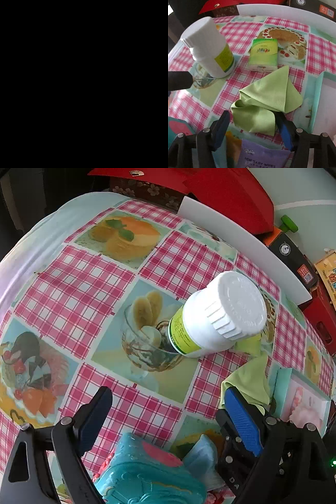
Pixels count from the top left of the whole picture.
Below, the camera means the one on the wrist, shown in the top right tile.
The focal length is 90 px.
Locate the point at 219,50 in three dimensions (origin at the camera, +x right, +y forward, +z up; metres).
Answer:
(-0.045, 0.118, 0.046)

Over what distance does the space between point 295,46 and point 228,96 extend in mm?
165

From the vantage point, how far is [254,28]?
0.704 ft

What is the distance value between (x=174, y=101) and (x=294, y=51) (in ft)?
0.953

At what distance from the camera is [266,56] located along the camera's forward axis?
14.3cm

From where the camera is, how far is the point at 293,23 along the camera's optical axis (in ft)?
0.672

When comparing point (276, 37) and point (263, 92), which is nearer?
point (263, 92)

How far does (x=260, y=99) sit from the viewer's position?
0.114 metres

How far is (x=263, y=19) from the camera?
9.06 inches

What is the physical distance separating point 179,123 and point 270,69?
179mm

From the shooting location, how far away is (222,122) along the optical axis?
0.089 m

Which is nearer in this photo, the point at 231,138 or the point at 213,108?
the point at 231,138

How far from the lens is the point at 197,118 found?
0.461 ft

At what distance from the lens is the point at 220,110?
0.140 m

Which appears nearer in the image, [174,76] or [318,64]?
[174,76]

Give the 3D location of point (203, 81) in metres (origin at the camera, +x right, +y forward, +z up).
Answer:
(-0.099, 0.174, 0.005)

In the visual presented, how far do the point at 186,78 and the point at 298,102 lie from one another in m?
0.141
